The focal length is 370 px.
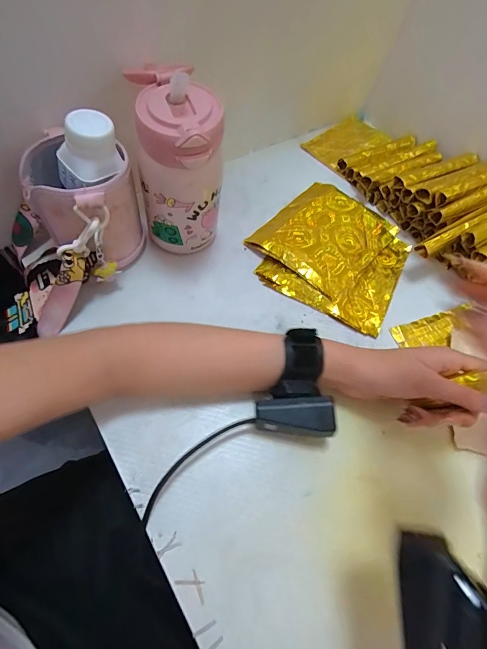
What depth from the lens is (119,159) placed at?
320 millimetres

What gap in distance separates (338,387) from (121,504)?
28.2 centimetres

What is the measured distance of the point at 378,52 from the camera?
1.564ft

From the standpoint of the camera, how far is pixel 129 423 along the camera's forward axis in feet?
1.123

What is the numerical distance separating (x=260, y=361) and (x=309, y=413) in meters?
0.062

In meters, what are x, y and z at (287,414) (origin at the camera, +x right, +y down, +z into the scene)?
(0.037, 0.077, 0.329)

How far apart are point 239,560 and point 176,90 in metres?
0.385

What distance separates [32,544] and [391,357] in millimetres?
427

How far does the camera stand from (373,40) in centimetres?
45.0

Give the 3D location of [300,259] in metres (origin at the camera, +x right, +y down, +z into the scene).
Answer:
(0.065, -0.076, 0.426)

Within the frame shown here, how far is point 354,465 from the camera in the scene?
1.136 feet

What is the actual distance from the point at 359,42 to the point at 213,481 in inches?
20.83

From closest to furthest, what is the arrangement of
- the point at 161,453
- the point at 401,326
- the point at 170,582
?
the point at 170,582 < the point at 161,453 < the point at 401,326

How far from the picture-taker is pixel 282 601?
0.302 metres

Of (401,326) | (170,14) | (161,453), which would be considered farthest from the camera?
(401,326)

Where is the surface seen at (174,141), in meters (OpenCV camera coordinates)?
(-0.056, -0.148, 0.285)

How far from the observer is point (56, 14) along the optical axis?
0.204 metres

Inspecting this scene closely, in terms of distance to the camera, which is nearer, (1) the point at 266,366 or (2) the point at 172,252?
(1) the point at 266,366

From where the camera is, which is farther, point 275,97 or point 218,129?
point 275,97

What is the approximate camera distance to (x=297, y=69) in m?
0.429

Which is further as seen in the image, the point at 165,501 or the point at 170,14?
the point at 165,501

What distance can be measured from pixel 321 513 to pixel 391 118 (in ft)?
2.019

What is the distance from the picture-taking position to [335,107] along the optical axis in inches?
21.27
